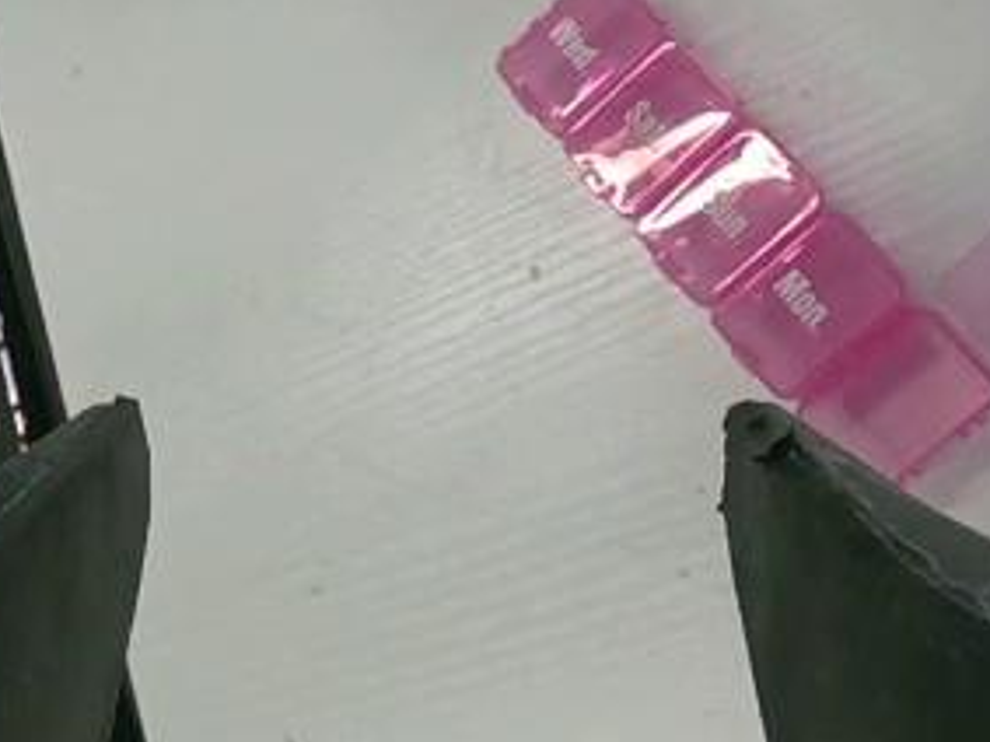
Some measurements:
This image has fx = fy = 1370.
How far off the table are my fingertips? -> 19.5 cm
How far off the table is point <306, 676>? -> 0.0 cm
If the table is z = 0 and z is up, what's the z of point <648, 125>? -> 2.2 cm
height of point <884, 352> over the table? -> 2.1 cm
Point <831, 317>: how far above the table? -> 2.3 cm
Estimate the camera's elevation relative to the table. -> 33.4 cm
